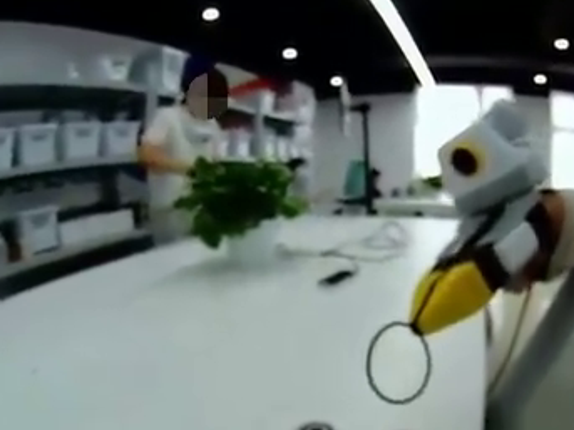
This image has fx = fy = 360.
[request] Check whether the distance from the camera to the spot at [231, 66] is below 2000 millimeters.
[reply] No.
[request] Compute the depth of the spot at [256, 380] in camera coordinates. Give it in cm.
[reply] 39.4 centimeters.
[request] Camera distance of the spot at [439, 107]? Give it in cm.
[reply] 509.4 centimeters.
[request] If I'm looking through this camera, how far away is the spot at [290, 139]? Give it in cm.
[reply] 473.8 centimeters.
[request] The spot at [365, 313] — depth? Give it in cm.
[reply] 59.0 centimeters.
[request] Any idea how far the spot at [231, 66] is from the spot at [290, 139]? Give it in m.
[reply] 1.279 meters.
